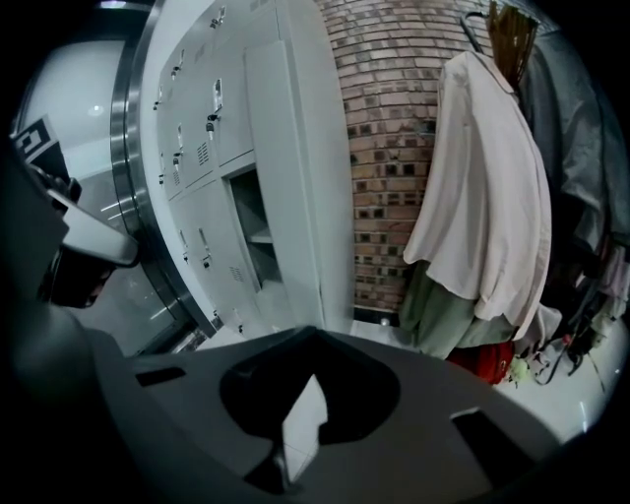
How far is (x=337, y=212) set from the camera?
44.1 cm

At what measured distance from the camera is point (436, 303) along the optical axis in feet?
1.090

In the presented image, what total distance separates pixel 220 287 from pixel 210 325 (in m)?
0.515

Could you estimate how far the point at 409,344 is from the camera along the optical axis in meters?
0.713

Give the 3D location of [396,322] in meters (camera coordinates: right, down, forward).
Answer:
(0.512, 0.461, 0.815)

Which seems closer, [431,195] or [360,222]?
[431,195]

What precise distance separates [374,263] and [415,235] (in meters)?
0.358

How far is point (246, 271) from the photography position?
0.493 meters

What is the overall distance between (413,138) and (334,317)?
0.762 metres

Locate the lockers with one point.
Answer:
[196,129]

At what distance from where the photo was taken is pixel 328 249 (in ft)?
1.269

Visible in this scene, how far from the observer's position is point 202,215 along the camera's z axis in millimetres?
484

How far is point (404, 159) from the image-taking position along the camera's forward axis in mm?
499

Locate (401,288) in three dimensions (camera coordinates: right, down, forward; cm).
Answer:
(47.5, 21.8, 73.9)

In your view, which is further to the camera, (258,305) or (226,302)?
(226,302)

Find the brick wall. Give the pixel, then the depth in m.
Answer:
[389,129], 0.468 m

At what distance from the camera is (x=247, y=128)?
27.0 centimetres

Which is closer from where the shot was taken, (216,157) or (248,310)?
(216,157)

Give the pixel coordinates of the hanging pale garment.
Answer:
(483,178)

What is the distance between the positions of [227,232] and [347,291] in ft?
1.835
